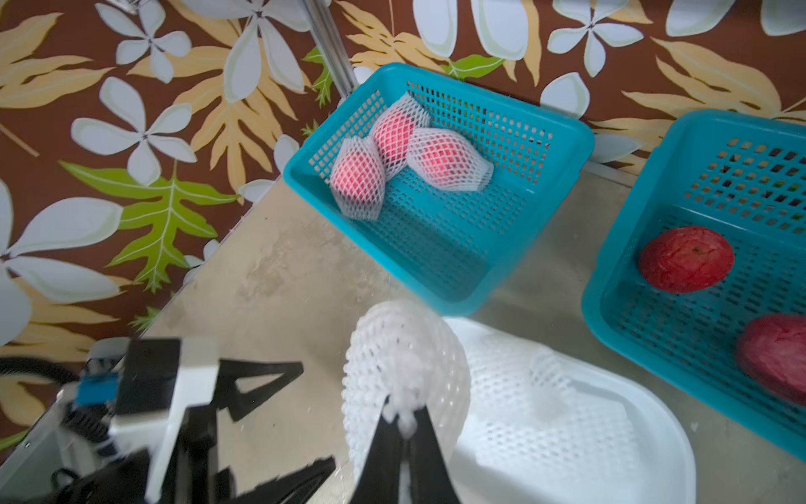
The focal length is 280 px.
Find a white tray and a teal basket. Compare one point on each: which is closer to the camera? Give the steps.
White tray: pixel (664, 484), depth ≈ 23.8 cm
Teal basket: pixel (449, 242), depth ≈ 42.2 cm
Compare the depths: 23.8 < 42.2
Closer: white tray
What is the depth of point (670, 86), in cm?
31.2
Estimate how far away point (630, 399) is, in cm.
26.9
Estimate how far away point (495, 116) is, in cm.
38.9
